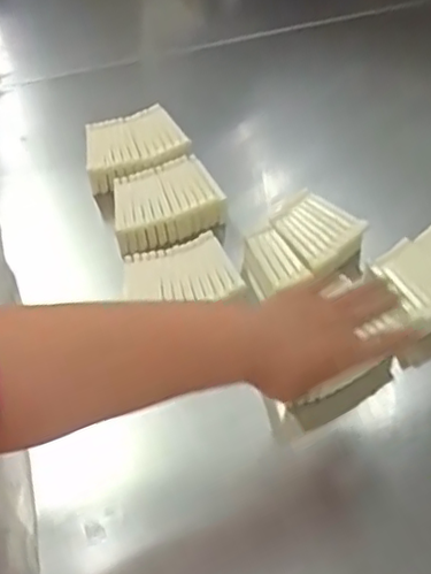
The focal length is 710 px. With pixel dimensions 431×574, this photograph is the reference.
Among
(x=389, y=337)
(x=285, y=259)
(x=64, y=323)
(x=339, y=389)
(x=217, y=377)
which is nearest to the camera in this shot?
(x=64, y=323)

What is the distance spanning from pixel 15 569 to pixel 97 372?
0.708 feet

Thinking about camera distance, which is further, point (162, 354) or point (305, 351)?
point (305, 351)

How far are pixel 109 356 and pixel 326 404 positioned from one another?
284mm

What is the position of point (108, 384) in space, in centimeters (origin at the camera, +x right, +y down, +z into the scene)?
(-5.9, 5.4, 38.6)

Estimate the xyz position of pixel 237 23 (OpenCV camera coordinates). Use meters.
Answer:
(0.038, -0.471, 1.315)

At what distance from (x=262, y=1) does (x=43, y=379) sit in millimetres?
1176

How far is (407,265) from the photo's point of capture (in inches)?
26.31

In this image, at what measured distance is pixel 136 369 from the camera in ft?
1.290

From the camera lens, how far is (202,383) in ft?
1.356

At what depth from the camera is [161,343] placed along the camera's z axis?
0.399 meters

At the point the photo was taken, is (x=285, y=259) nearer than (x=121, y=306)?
No

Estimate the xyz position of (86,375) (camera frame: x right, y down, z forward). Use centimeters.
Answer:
(-6.9, 4.8, 37.9)

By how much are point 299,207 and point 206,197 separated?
0.310ft

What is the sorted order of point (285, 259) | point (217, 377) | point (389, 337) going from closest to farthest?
point (217, 377)
point (389, 337)
point (285, 259)

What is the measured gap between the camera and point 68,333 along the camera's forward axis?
37.3 centimetres

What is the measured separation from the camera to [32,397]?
1.190 feet

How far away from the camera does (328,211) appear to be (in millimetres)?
713

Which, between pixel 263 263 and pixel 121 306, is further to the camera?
pixel 263 263

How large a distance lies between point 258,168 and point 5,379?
257.5 centimetres

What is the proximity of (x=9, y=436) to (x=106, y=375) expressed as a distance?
6.0 centimetres

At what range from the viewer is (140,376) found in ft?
1.296

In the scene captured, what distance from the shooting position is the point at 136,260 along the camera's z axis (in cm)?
66.5
